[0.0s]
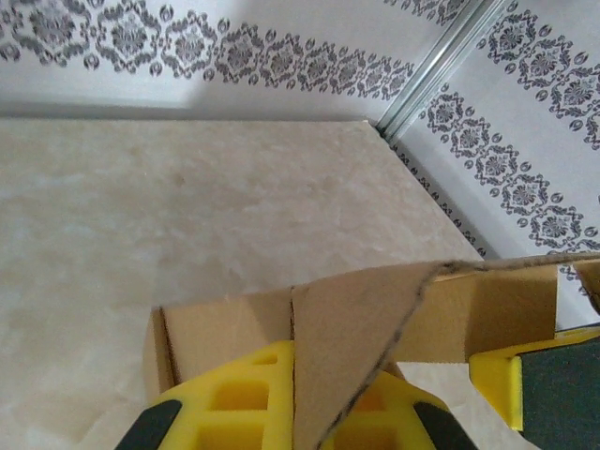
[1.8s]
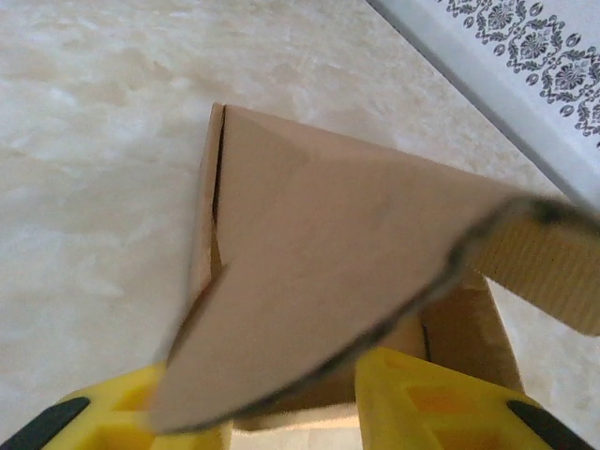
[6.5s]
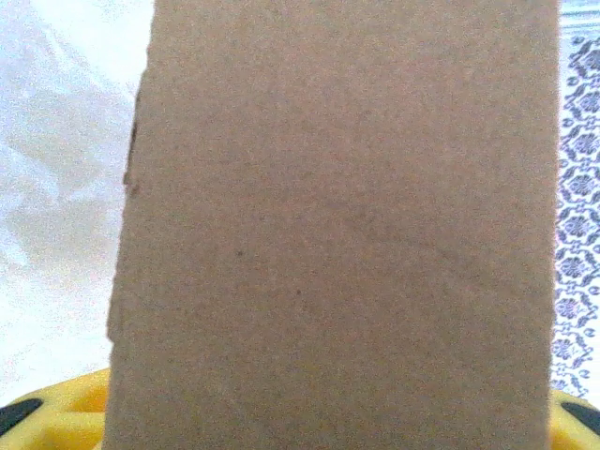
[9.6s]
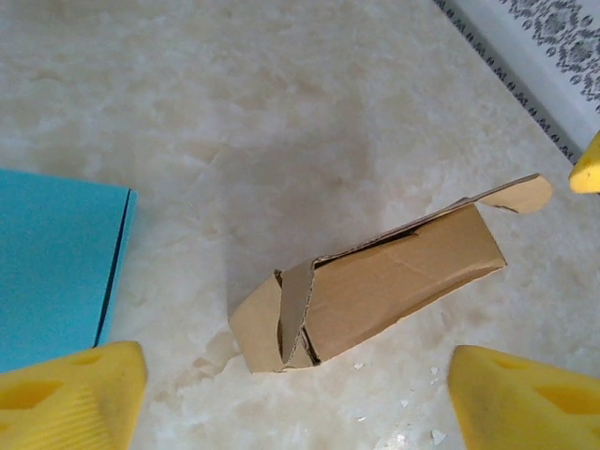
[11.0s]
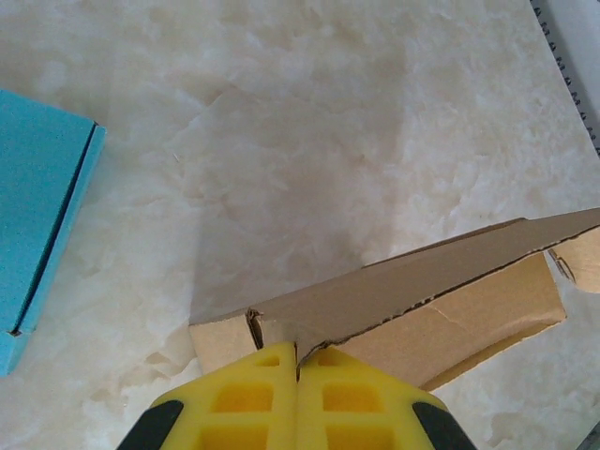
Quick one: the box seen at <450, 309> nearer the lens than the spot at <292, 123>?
Yes
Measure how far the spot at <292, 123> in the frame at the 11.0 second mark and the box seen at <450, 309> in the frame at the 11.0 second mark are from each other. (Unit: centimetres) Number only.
21.9
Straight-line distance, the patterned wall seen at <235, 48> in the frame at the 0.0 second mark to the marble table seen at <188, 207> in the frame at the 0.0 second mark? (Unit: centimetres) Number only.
19.0
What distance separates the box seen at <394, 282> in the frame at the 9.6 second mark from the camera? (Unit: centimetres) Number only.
20.5
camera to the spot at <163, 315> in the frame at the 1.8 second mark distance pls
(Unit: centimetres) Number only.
17.7
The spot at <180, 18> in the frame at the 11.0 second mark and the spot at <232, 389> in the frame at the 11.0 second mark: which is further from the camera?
spot at <180, 18> in the frame at the 11.0 second mark
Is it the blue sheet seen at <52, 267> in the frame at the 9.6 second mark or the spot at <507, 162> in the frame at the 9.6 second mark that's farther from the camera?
spot at <507, 162> in the frame at the 9.6 second mark
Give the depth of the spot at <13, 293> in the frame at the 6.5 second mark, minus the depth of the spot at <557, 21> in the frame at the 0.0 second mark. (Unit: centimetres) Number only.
-34.3
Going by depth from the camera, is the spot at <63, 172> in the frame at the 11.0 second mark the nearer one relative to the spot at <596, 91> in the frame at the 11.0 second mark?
Yes
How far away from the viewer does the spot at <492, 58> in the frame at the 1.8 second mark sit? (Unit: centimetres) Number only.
50.0
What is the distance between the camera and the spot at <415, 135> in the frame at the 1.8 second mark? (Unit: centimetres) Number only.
36.5
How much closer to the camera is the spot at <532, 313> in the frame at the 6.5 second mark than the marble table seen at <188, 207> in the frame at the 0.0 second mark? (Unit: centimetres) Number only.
28.5
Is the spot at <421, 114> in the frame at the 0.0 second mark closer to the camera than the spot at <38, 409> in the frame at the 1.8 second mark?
No
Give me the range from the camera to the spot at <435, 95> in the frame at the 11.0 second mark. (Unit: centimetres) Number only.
39.6
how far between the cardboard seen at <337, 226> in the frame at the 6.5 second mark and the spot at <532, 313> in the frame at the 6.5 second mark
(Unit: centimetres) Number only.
2.8
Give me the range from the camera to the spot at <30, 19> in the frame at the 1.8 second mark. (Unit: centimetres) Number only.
24.7
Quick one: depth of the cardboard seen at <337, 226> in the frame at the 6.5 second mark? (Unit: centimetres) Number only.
5.2
